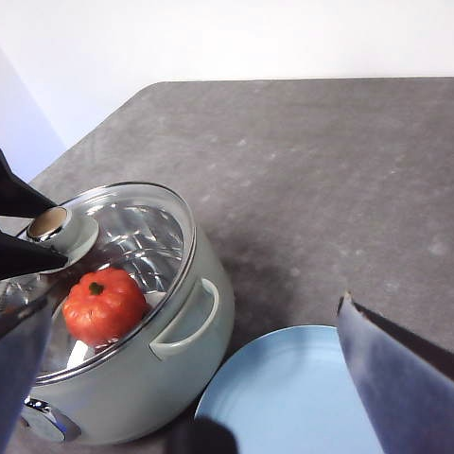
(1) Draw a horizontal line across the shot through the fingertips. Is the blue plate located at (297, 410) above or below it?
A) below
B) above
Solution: A) below
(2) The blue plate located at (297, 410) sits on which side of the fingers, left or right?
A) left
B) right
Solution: B) right
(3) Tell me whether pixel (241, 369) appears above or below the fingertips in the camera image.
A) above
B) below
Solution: B) below
